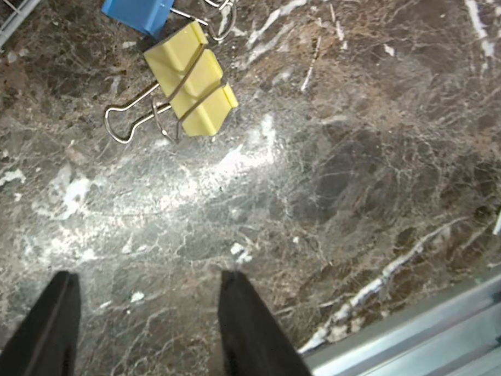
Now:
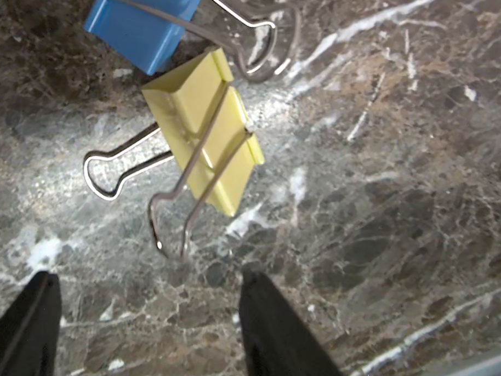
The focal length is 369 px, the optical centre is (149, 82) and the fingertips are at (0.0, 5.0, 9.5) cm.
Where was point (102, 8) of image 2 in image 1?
out of view
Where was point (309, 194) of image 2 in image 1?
[278, 136]
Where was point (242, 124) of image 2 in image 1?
[218, 77]
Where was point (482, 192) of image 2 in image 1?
[418, 131]
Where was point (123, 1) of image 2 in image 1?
out of view
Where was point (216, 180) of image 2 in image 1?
[199, 104]
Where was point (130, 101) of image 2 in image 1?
[135, 65]
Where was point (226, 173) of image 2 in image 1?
[206, 102]
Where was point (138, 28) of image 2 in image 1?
[138, 4]
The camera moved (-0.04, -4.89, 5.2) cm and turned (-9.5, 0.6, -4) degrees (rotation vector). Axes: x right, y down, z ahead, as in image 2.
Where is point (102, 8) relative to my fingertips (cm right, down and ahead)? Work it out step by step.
Match in image 1: out of view, so can't triangulate
Depth ~ 12.7 cm
Right of the camera = (x - centre x) * depth / focal length = (102 - 149) * 12.7 / 369 = -1.6 cm
Down from the camera = (y - centre y) * depth / focal length = (8 - 82) * 12.7 / 369 = -2.5 cm
From the fingertips = (right, down, depth) - fingertips = (-1.6, -2.5, 12.7) - (0.0, 5.0, 9.5) = (-1.6, -7.5, 3.2) cm
Between the fingers? no
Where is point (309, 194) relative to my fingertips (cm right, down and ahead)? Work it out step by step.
Match in image 1: (278, 136)
Lens distortion: small
With the camera's turn undone = (278, 136) rotated by (9.5, -0.6, 4) degrees = (270, 83)
Disparity in y = 83 - 194 = -111 px
Pixels from centre = 83 - 82 = 1 px
Depth = (focal length * move down - pixels from centre * move ahead) / disparity = (369 * (-4.89) - 1 * 5.2) / (-111) = (-1804.41 - 5.2) / (-111) = -1809.61 / (-111) = 16.3 cm
Right of the camera ~ 7.1 cm
Down from the camera ~ 4.7 cm
From the fingertips = (right, down, depth) - fingertips = (7.1, 4.7, 16.3) - (0.0, 5.0, 9.5) = (7.1, -0.3, 6.8) cm
Between the fingers? no
